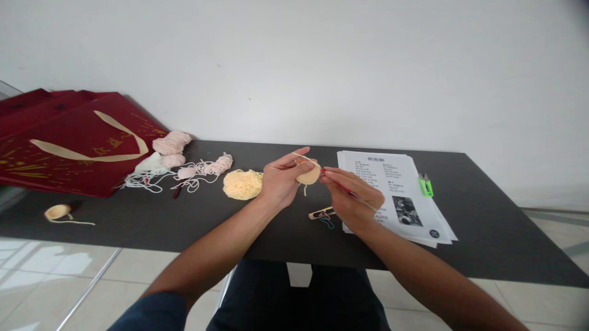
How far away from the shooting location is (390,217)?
32.5cm

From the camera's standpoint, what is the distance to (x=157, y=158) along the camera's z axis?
42.6 cm

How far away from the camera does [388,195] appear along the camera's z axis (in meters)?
0.363

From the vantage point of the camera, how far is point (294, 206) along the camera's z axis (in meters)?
0.375

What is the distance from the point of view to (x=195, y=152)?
20.31 inches

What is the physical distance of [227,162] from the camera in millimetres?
409

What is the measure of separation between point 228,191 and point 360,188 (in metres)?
0.279

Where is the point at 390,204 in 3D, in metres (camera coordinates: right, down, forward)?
(0.242, 0.132, 0.347)

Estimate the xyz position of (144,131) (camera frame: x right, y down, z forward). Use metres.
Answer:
(-0.441, -0.132, 0.424)

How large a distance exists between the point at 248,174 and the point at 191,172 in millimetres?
187

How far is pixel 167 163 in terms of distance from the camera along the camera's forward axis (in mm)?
397

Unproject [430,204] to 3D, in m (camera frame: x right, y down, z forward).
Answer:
(0.344, 0.132, 0.349)

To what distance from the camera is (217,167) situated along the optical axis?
39.4 cm

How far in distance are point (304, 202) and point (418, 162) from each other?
432mm

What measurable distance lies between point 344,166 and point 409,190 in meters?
0.182

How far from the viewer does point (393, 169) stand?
1.374 feet

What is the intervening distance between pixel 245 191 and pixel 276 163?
133 mm
